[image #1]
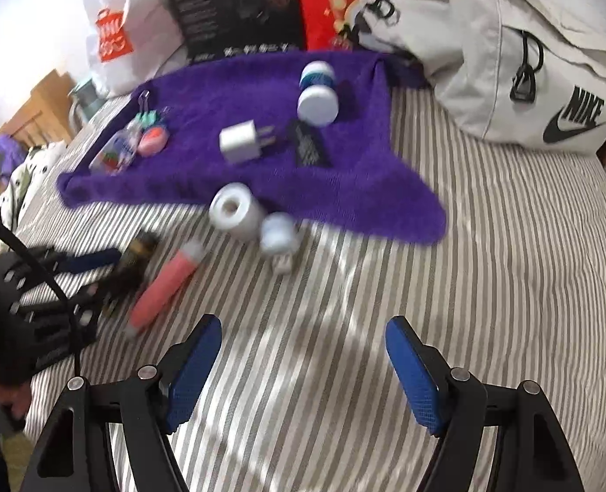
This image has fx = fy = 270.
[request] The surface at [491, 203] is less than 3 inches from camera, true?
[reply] No.
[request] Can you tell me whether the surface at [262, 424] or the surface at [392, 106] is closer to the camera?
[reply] The surface at [262, 424].
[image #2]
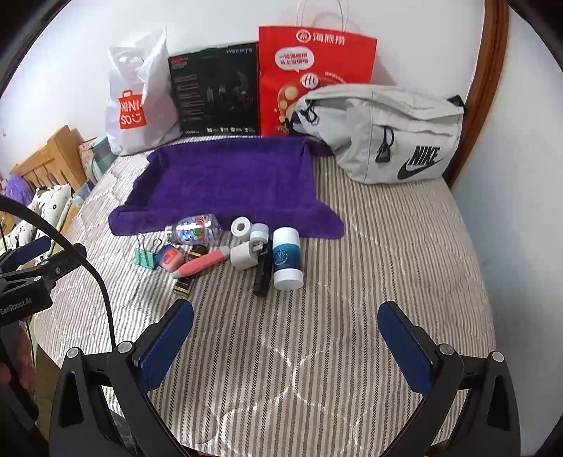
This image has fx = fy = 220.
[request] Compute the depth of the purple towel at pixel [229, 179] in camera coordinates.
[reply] About 15.0 inches.
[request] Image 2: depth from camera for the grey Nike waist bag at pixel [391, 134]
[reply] About 11.8 inches.
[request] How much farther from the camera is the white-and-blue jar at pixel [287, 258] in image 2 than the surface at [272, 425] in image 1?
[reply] 5.2 inches.
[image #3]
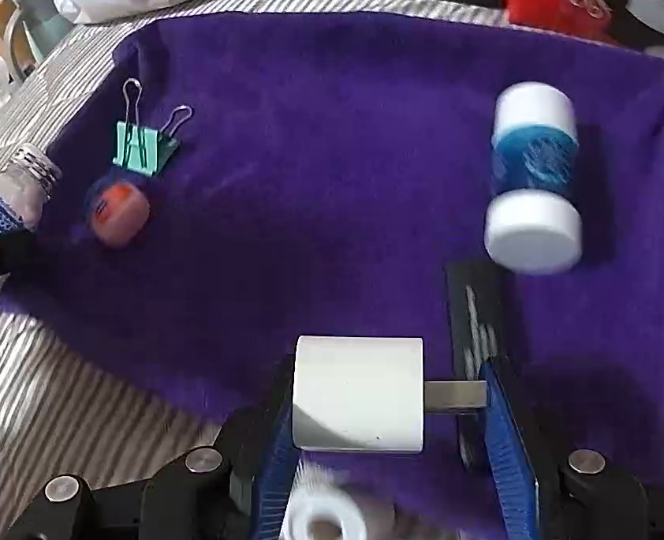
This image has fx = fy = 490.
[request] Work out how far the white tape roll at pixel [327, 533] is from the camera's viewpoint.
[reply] About 5.5 inches.
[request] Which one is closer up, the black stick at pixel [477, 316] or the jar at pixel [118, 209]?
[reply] The black stick.
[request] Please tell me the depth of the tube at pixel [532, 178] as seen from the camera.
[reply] About 6.5 inches.
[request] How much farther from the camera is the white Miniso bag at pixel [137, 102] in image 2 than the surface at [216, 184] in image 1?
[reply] 6.0 inches.
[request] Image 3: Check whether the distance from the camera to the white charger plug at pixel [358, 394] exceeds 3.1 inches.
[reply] Yes.
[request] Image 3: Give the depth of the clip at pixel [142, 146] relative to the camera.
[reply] About 10.2 inches.
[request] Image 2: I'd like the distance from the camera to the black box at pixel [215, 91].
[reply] About 15.3 inches.
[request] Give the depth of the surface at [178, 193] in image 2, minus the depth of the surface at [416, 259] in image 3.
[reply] 6.4 inches.
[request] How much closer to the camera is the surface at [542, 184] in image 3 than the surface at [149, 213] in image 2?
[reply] 5.2 inches.
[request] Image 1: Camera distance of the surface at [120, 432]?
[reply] About 5.0 inches.
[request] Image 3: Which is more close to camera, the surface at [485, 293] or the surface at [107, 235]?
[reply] The surface at [485, 293].
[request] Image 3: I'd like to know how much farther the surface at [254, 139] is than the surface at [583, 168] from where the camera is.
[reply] About 2.4 inches.
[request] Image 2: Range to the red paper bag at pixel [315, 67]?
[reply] About 12.5 inches.
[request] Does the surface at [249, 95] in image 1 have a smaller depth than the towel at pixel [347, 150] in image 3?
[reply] No.
